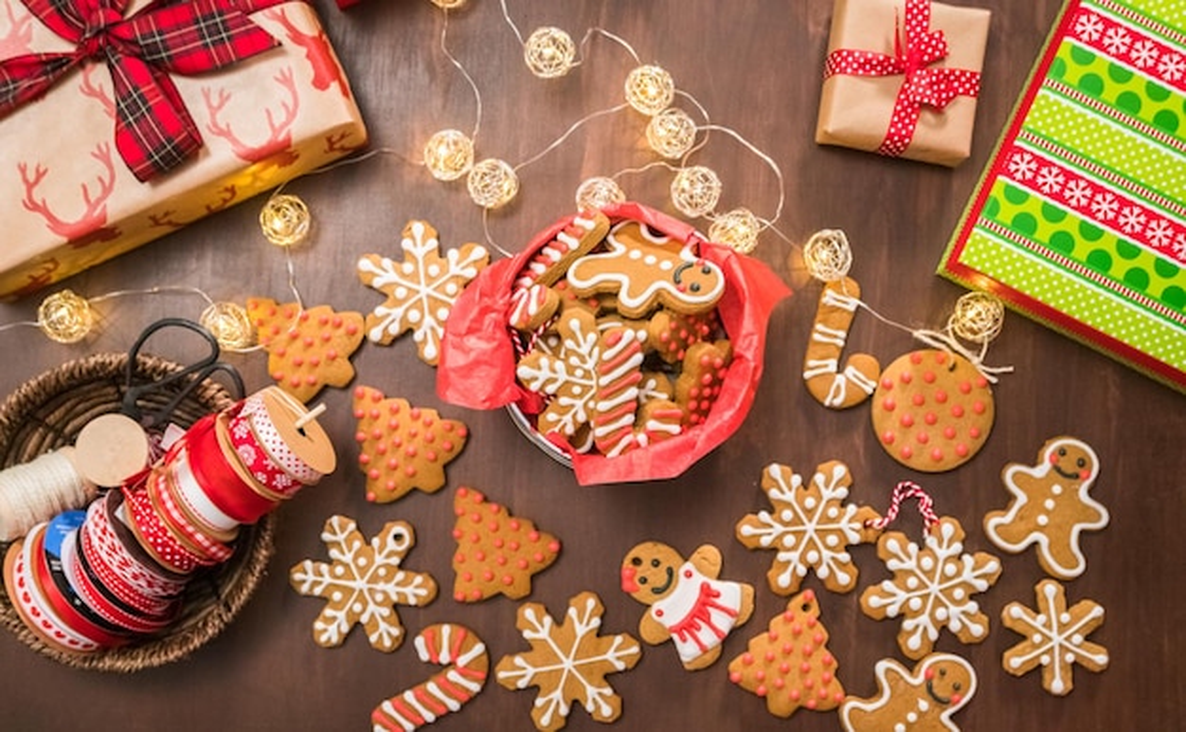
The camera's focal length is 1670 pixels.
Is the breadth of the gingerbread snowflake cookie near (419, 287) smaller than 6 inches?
Yes.
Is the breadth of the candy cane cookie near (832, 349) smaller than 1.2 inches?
No.
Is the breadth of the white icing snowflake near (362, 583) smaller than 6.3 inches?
Yes.
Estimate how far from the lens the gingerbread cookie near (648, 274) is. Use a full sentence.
The camera depth at the gingerbread cookie near (648, 274) is 40 inches.
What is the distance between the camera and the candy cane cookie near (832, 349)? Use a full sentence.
The candy cane cookie near (832, 349) has a depth from the camera of 43 inches.
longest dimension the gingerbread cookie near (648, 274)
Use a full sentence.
Measured along its longest side, the gingerbread cookie near (648, 274) is about 4 inches.
